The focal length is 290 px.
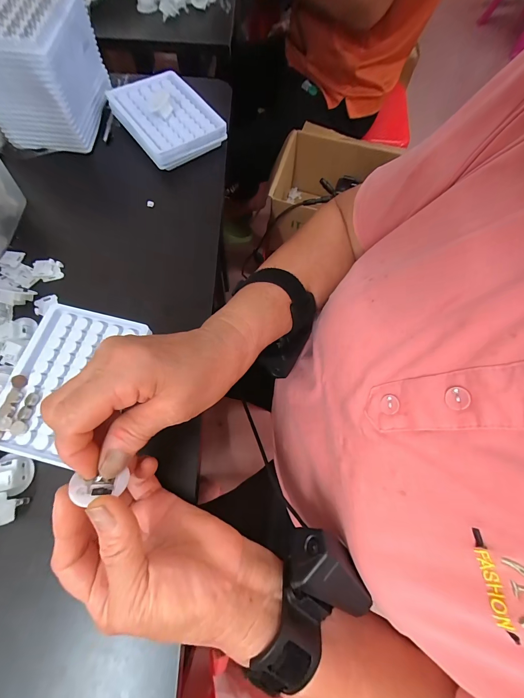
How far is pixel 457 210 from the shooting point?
0.176 m

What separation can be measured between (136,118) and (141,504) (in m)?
0.415

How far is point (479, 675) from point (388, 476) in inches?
3.84

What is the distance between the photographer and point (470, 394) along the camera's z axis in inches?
6.19

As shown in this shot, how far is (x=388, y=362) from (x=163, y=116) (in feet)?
1.268

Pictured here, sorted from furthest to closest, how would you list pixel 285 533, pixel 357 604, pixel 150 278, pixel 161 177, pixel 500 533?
1. pixel 285 533
2. pixel 161 177
3. pixel 150 278
4. pixel 357 604
5. pixel 500 533

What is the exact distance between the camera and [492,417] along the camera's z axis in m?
0.149

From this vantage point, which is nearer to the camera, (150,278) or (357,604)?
(357,604)

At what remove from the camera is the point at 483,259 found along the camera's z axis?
0.528 feet

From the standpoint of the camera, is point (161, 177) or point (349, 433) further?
point (161, 177)

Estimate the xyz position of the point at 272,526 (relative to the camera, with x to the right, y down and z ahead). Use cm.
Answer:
(1.7, 28.5, 46.6)

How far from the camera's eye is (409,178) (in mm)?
219

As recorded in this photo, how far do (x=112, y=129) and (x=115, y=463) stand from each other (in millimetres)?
426

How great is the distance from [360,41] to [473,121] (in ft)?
1.951

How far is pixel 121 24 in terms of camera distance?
0.493 metres

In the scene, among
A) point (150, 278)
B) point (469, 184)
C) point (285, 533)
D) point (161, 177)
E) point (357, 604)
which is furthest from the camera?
point (285, 533)

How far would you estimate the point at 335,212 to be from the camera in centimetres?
30.2

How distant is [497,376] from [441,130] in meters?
0.176

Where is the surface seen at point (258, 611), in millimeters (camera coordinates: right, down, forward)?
(-2, 163, 181)

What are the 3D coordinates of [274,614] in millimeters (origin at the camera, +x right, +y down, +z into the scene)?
(8, 169, 185)

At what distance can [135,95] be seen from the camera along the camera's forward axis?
14.10 inches

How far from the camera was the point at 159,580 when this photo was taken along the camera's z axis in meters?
0.165

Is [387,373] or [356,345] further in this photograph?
[356,345]
